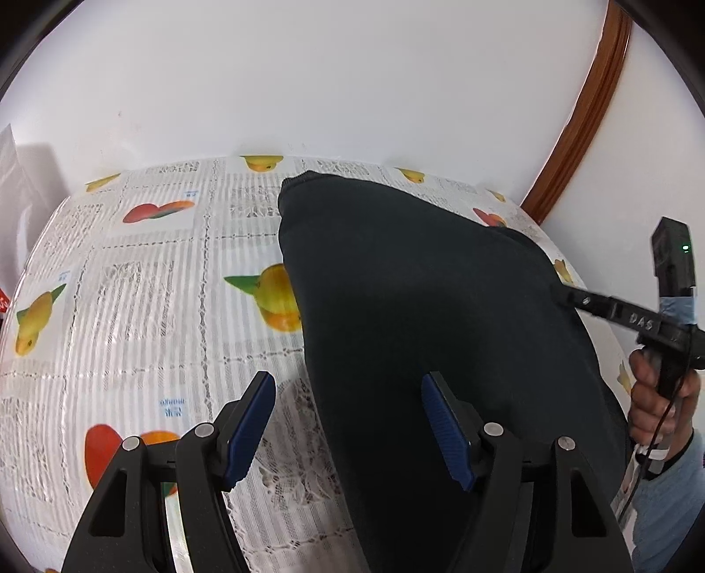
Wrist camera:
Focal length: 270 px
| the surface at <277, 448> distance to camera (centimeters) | 13.6 |
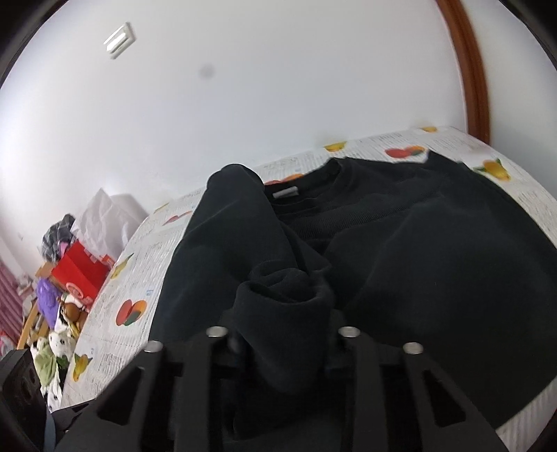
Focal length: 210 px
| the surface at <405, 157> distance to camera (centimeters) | 31.6 |
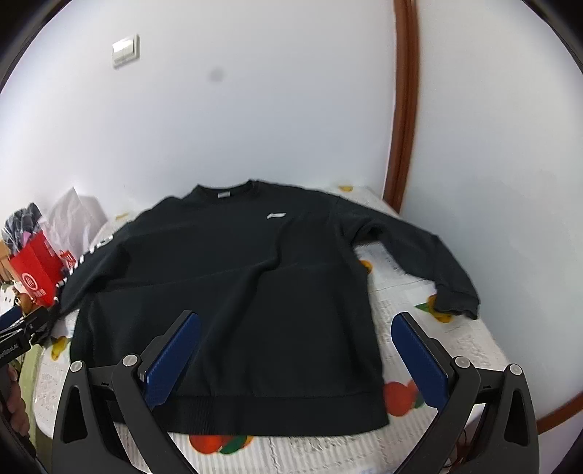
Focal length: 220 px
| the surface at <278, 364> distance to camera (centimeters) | 25.7 |
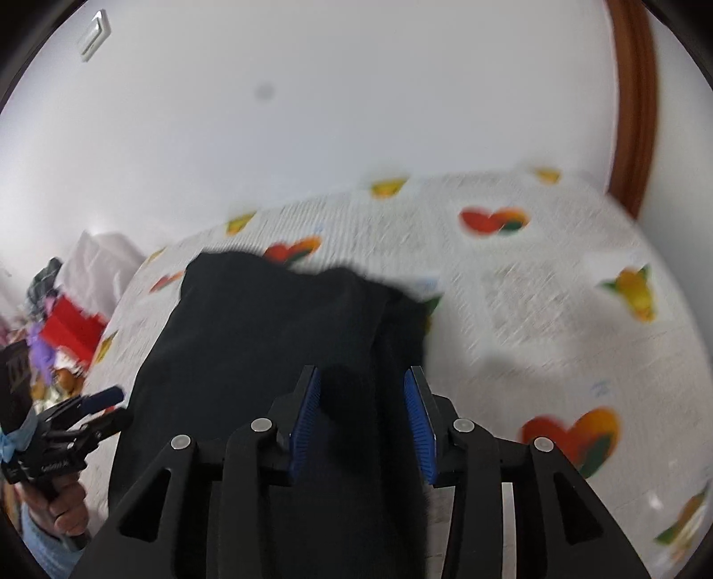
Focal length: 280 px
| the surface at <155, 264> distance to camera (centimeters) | 44.8 |
